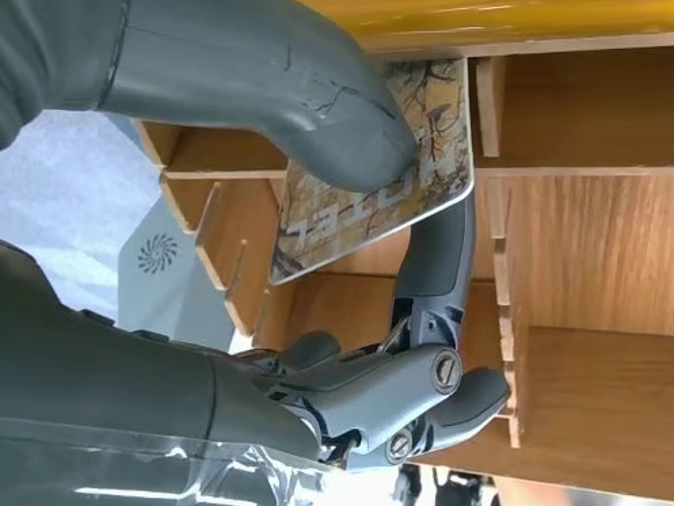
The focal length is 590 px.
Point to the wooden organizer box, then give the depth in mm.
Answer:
[657, 362], 219 mm

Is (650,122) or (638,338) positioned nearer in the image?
(650,122)

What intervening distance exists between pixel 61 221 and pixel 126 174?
31.97 inches

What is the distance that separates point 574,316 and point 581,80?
116 millimetres

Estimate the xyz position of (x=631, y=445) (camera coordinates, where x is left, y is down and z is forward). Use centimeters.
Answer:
(-10.9, 7.1, 20.7)

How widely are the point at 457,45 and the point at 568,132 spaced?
0.123ft

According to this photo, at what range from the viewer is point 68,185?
2.34 meters

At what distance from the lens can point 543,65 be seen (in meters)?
0.15

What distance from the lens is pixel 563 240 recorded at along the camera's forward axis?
0.681 ft

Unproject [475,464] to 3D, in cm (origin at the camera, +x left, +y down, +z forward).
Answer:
(-5.3, 8.1, 22.1)

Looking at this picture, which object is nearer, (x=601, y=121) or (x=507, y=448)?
(x=601, y=121)

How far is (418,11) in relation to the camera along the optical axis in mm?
127

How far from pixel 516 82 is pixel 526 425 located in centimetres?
13.6

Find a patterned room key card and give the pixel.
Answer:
(358, 216)

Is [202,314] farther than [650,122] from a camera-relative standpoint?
Yes

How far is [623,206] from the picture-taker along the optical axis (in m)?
0.19

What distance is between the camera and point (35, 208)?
267.4cm

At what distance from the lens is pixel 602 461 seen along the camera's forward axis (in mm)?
207

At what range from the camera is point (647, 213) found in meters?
0.19
